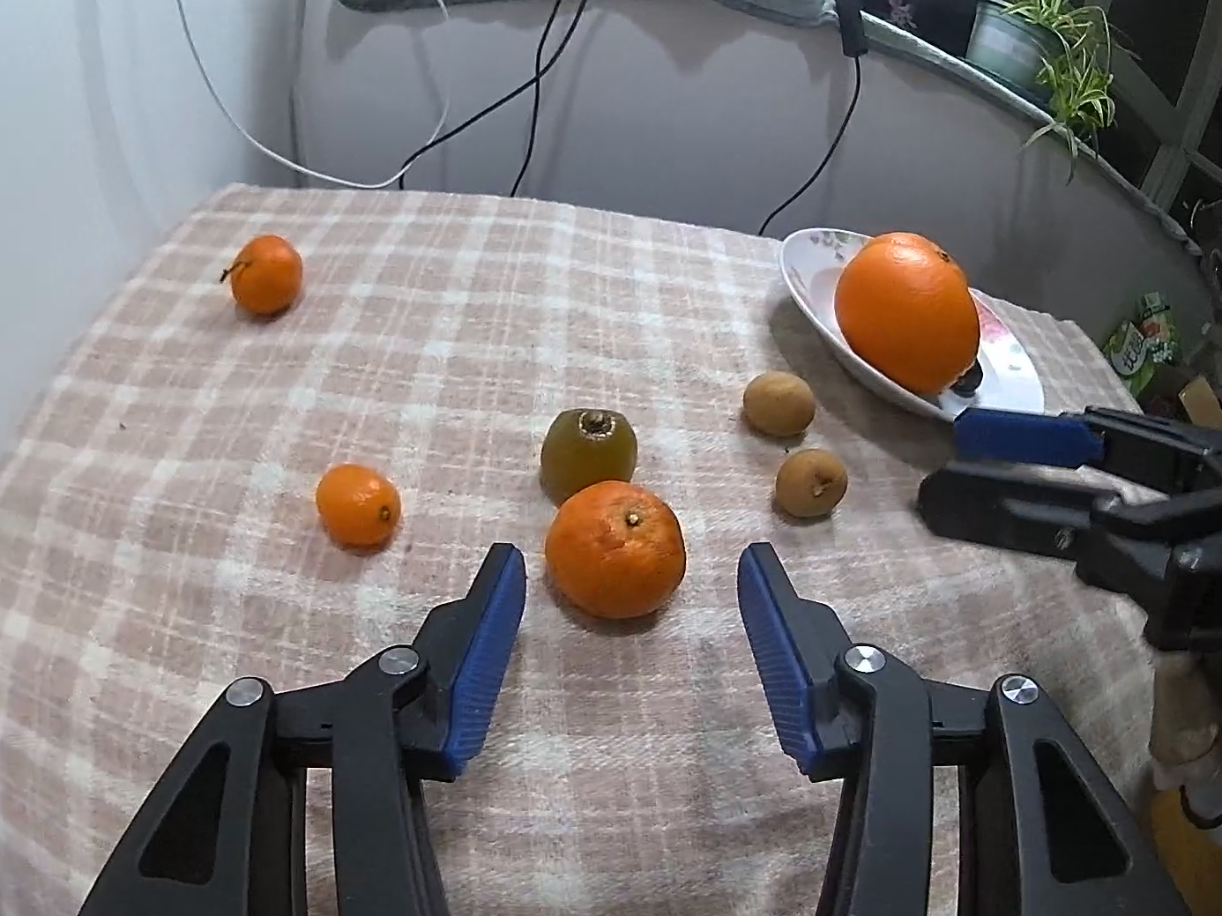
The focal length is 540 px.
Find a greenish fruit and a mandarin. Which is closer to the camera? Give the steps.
Greenish fruit: pixel (589, 451), depth: about 16.7 cm
Mandarin: pixel (615, 549), depth: about 13.5 cm
Compare the depths: 13.5 < 16.7
Answer: mandarin
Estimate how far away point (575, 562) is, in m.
0.137
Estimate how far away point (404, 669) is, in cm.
7.4
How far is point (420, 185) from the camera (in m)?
0.464
